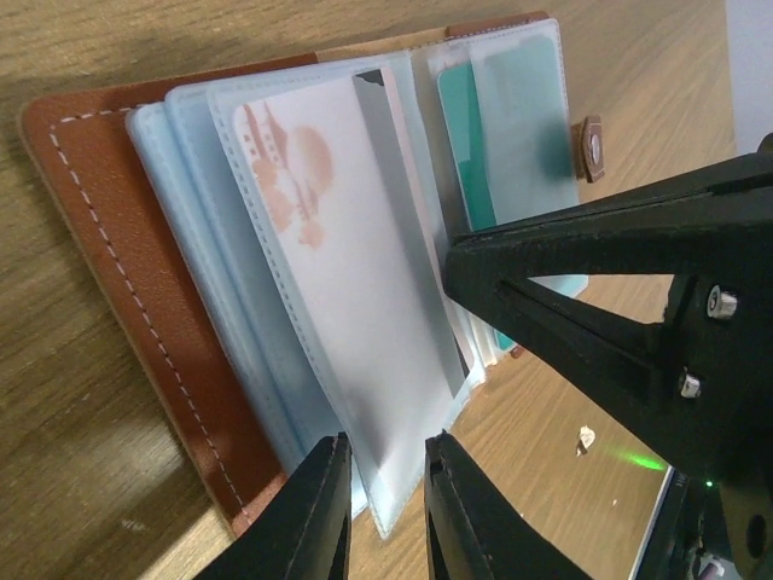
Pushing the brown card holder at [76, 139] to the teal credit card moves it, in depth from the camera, farther
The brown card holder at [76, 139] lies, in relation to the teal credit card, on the left side of it in the image.
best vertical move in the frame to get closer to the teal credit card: up
